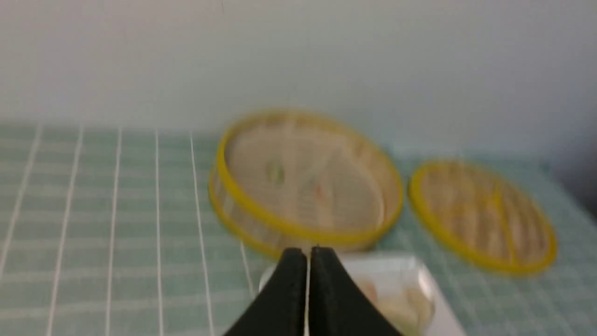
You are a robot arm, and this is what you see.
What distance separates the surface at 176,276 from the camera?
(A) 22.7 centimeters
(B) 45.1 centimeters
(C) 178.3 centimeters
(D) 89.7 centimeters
B
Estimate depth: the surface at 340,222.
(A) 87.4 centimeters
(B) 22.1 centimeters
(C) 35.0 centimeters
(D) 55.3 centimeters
D
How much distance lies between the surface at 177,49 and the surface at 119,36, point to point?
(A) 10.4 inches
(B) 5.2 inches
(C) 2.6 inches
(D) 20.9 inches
C
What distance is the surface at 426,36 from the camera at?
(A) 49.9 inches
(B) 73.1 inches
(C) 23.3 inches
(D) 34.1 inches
C
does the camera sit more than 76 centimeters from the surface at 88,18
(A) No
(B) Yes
A
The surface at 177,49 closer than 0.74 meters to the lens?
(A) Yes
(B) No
A
